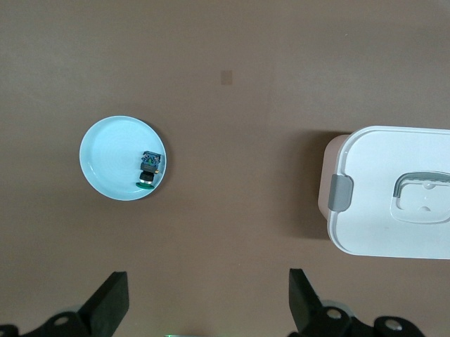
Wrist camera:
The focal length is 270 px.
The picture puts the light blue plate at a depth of 59.0 cm.
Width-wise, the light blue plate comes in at 18.2 cm.
